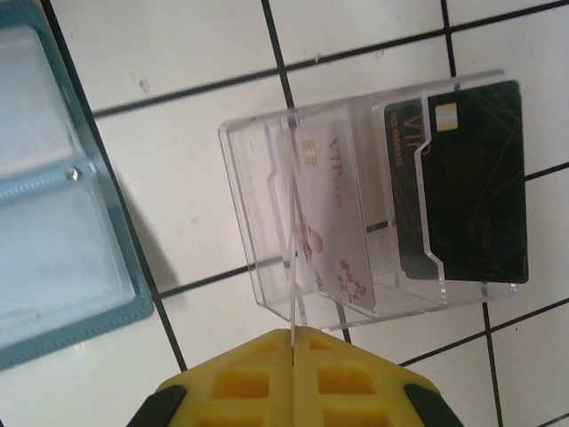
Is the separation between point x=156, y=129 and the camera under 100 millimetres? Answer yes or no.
No
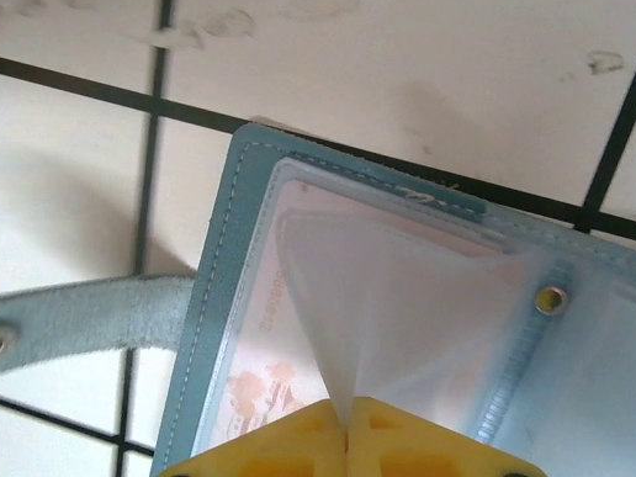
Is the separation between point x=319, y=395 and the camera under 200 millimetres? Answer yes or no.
Yes
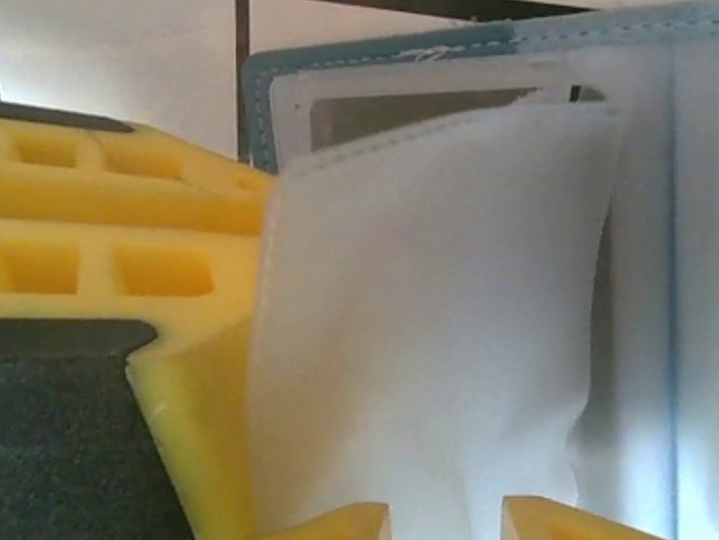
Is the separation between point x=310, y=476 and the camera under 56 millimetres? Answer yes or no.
No
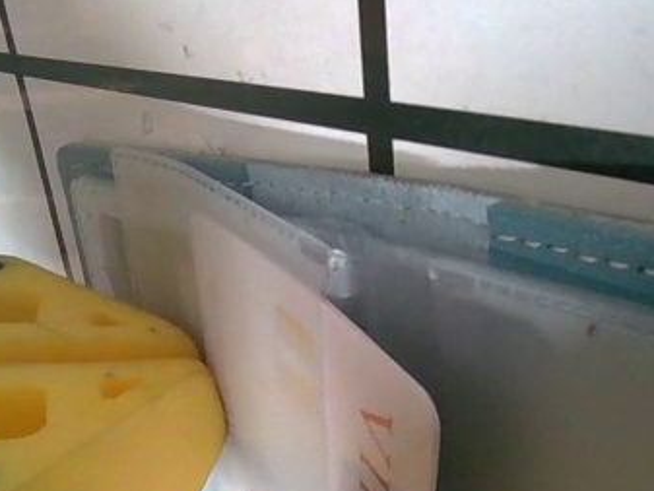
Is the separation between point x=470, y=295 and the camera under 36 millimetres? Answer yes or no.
No
